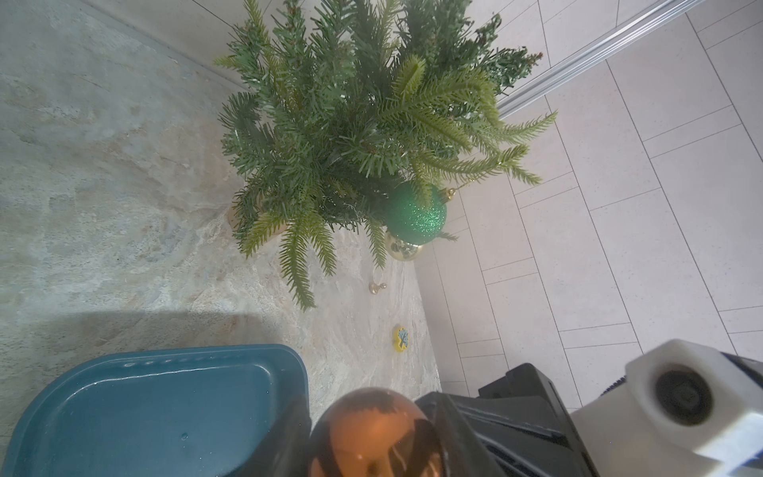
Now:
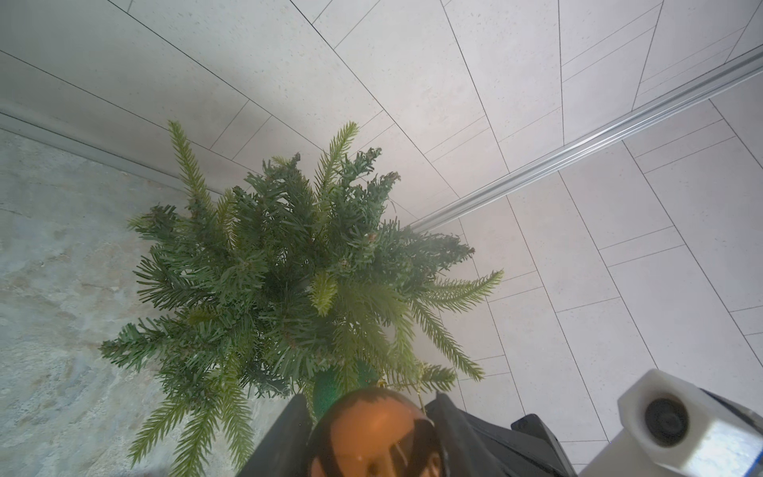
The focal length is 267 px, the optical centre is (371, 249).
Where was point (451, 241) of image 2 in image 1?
[517, 54]
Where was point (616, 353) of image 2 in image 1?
[649, 242]
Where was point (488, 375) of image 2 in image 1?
[514, 277]
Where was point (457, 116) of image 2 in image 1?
out of view
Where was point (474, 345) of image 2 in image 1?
[503, 250]
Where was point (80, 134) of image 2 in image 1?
[131, 17]
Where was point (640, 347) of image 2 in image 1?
[675, 234]
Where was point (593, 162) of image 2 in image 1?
[649, 44]
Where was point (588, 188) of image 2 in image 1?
[639, 75]
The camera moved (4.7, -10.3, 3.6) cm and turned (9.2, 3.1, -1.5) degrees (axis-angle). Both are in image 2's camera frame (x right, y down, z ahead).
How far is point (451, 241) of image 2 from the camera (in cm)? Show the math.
Same point in image 1: (517, 54)
Lens distortion: small, but non-square pixels can throw off triangulation
Estimated depth ≈ 20.7 cm
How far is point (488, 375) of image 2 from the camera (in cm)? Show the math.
Same point in image 1: (514, 277)
Lens distortion: small, but non-square pixels can throw off triangulation
Estimated depth ≈ 64.9 cm
